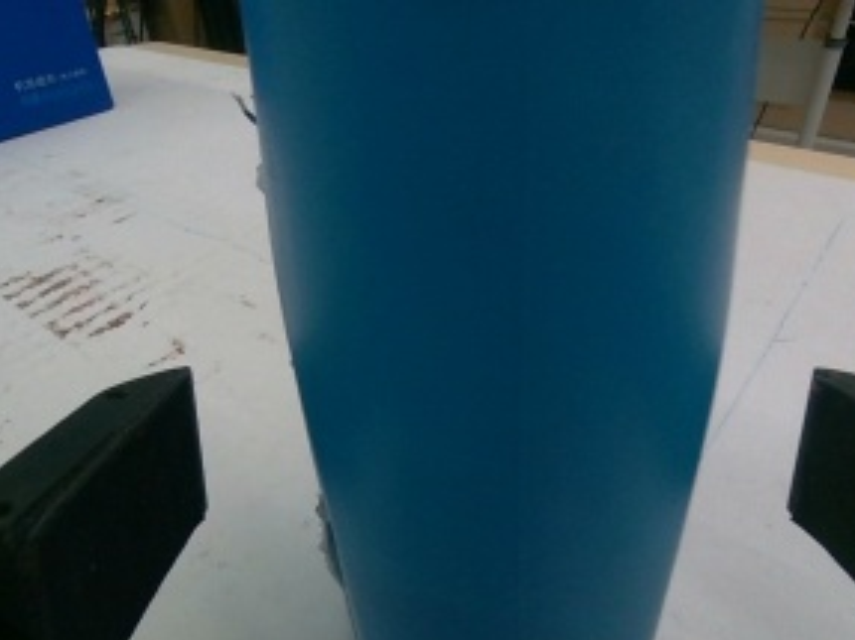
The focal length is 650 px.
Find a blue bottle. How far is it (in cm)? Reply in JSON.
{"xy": [501, 141], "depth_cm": 4.4}
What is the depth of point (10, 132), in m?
0.41
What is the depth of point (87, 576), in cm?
6.7
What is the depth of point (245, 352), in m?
0.21
